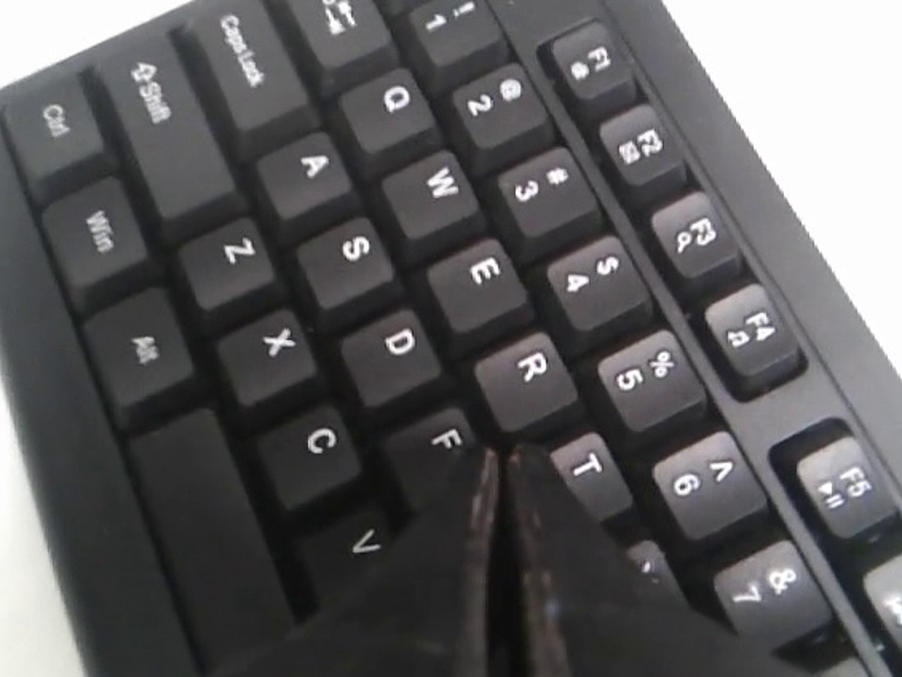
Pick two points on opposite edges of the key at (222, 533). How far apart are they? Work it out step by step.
Actual span ≈ 1.7 cm
Edges: (162, 556), (256, 521)
Apparent span = √((256 - 162)² + (556 - 521)²) = 100 px
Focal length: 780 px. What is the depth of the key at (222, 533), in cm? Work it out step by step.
Distance = focal length × actual span / apparent span = 780 × 1.7 / 100 = 13.3 cm
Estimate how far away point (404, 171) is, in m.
0.143
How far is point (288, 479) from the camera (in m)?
0.132
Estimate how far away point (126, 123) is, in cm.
14.8
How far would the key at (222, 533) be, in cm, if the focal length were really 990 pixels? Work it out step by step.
Distance = focal length × actual span / apparent span = 990 × 1.7 / 100 = 16.8 cm
